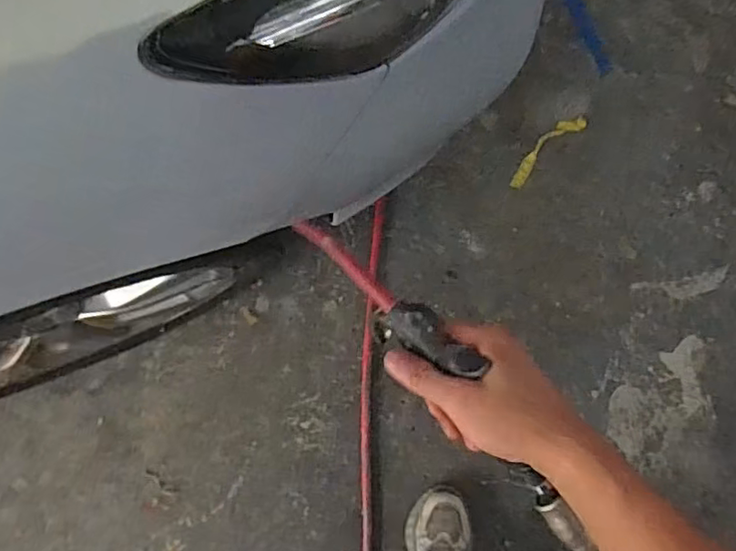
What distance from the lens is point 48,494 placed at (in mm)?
1027

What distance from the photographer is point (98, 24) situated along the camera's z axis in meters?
0.306

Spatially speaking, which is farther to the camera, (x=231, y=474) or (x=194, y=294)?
(x=231, y=474)

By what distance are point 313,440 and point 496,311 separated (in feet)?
1.280

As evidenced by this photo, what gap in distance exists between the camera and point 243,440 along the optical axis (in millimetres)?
1034

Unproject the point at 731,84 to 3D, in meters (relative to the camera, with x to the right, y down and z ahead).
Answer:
(0.702, -0.369, 1.102)

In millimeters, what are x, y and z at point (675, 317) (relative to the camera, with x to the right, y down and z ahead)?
(560, 76, 1059)

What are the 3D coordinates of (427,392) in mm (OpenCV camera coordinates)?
(38, 74, 379)

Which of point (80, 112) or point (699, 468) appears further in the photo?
point (699, 468)

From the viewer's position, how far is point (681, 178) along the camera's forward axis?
1.061 meters

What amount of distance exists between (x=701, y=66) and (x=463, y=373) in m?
0.995

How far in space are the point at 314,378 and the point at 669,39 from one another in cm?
89.4

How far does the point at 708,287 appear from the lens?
105.3 centimetres

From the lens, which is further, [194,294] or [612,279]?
[612,279]

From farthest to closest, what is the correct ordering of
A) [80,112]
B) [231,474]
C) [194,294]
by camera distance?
[231,474], [194,294], [80,112]

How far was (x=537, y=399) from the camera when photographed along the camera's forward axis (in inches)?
13.76

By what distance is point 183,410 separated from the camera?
1.035 m

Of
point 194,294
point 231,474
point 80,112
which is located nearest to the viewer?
point 80,112

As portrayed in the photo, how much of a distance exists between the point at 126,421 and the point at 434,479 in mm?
535

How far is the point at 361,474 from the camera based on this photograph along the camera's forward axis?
102.9 cm

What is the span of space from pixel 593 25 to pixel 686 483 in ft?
2.813

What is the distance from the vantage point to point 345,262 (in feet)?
1.373

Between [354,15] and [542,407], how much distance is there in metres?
0.265
